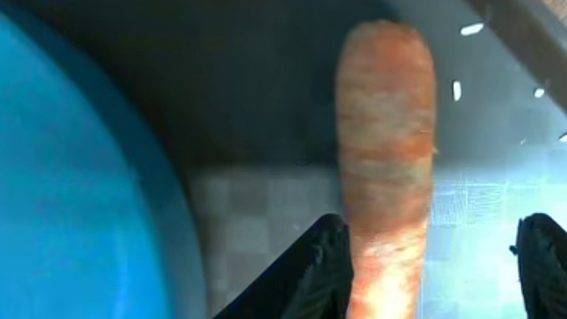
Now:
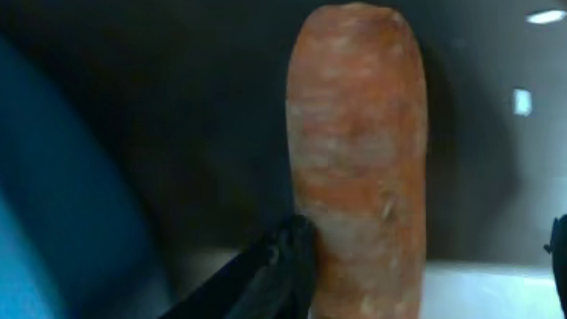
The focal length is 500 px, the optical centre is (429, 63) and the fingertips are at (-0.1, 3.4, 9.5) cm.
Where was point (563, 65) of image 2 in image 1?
[486, 63]
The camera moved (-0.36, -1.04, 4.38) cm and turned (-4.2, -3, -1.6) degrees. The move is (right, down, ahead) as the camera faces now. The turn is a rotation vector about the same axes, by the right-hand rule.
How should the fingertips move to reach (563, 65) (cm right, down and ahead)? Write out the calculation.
Match in image 1: (486, 63)
Lens distortion: small
Corrected for the turn = (486, 63) rotated by (4.2, 3, 1.6) degrees = (513, 28)
Disparity in x = 513 − 563 = -50 px
Pixels from centre = 513 − 429 = 84 px
Depth = (focal length × move right − pixels from centre × move ahead) / disparity = (500 × (-0.36) − 84 × 4.38) / (-50) = (-180 − 367.92) / (-50) = -547.92 / (-50) = 11.0 cm
Right of the camera = (x − centre x) × depth / focal length = (563 − 429) × 11.0 / 500 = 2.9 cm
Down from the camera = (y − centre y) × depth / focal length = (65 − 63) × 11.0 / 500 = 0.0 cm
From the fingertips = (right, down, depth) − fingertips = (2.9, 0.0, 11.0) − (-0.1, 3.4, 9.5) = (3.0, -3.4, 1.5) cm
Between the fingers? no
